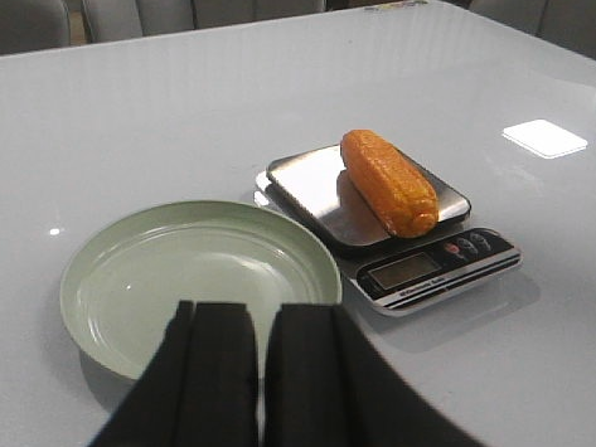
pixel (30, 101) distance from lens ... 72.0 cm
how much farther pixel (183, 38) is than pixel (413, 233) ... 45.2 cm
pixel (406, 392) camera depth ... 8.6 cm
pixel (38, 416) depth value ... 37.5 cm
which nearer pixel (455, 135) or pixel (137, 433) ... pixel (137, 433)
